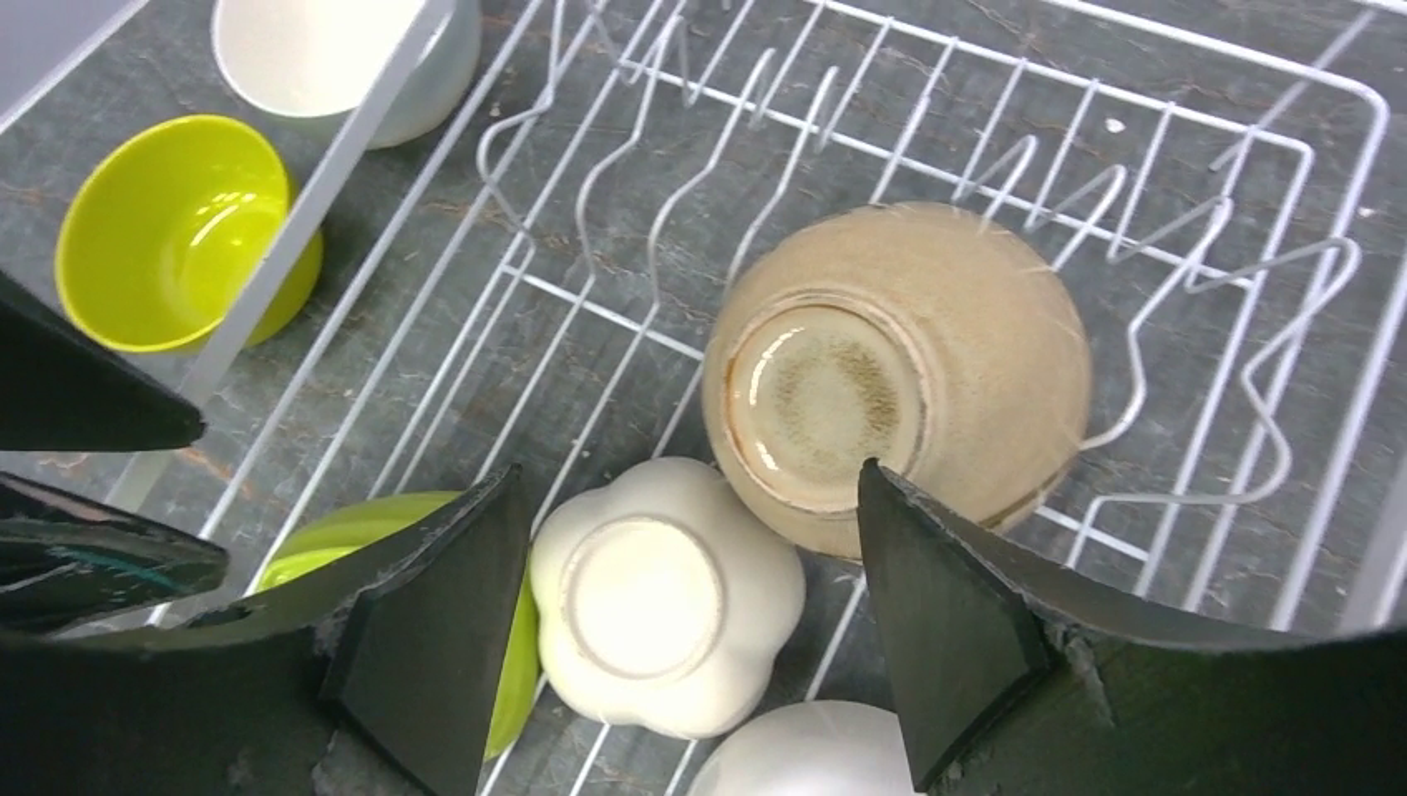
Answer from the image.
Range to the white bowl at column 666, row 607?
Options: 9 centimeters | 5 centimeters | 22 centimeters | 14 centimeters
22 centimeters

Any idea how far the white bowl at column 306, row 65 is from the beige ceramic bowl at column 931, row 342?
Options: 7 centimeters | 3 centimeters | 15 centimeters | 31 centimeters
31 centimeters

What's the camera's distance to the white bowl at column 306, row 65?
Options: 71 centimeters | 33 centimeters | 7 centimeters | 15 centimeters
33 centimeters

